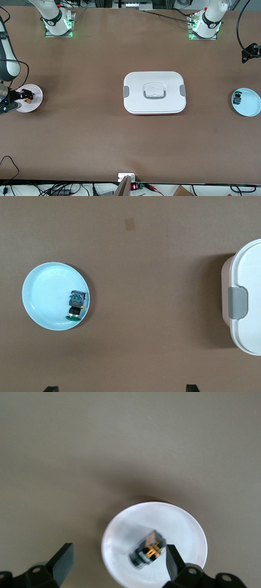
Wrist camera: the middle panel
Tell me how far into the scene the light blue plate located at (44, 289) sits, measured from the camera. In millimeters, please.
590

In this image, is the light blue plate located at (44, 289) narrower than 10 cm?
Nope.

